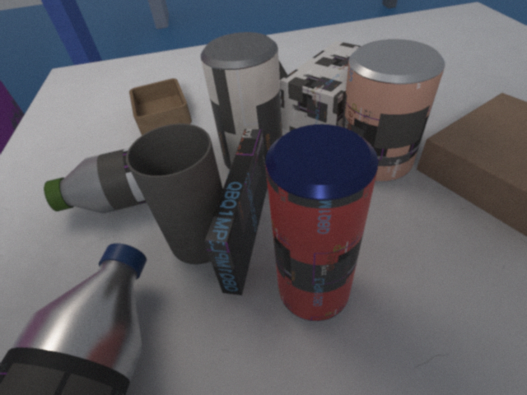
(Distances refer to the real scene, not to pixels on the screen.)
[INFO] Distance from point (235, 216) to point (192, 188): 0.033 meters
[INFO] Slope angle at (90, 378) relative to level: 51 degrees
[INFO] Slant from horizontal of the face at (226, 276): 90 degrees
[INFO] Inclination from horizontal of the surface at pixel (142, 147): 90 degrees
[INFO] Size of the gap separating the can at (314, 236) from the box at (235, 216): 0.027 meters
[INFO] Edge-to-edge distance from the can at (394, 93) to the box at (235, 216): 0.079 meters
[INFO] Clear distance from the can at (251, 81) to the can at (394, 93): 0.059 meters
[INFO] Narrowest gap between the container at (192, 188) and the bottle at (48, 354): 0.022 meters
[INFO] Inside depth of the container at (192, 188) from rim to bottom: 0.094 meters
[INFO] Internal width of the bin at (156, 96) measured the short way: 0.058 meters
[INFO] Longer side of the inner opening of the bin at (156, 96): 0.074 meters
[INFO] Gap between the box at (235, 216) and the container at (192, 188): 0.004 meters
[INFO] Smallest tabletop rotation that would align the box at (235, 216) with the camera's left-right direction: 80 degrees
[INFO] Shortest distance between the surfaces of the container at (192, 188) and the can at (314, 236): 0.053 meters
